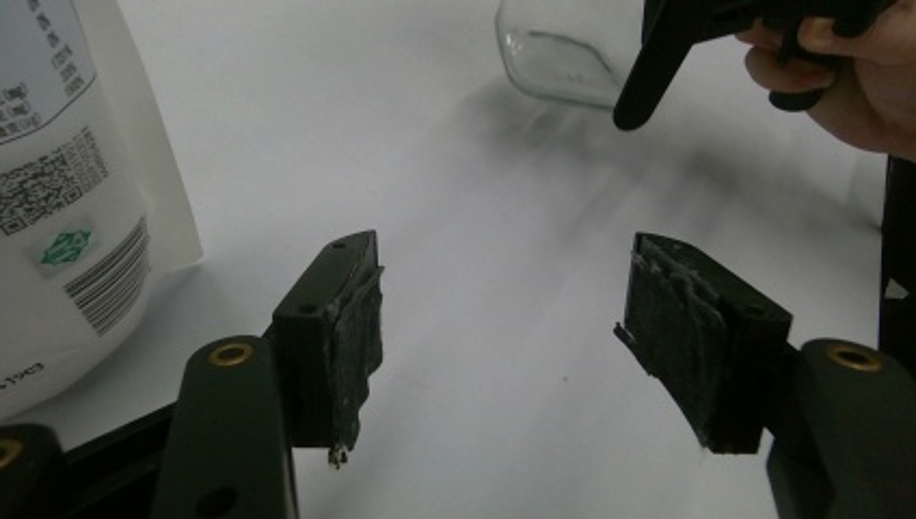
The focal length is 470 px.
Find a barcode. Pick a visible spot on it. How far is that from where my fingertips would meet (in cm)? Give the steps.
Where the fingertips would meet: pixel (498, 290), depth: about 11.4 cm
Barcode: pixel (102, 293), depth: about 11.3 cm
Forward = object depth - fingertip depth = 11.3 - 11.4 = -0.1 cm
Right of the fingertips: about -9.6 cm
Down from the fingertips: about 0.1 cm
Distance = sqrt(forward^2 + right^2 + down^2) = sqrt((-0.1)^2 + (-9.6)^2 + 0.1^2) = 9.6 cm
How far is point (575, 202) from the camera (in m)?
0.245
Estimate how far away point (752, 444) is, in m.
0.078
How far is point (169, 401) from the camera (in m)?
0.139
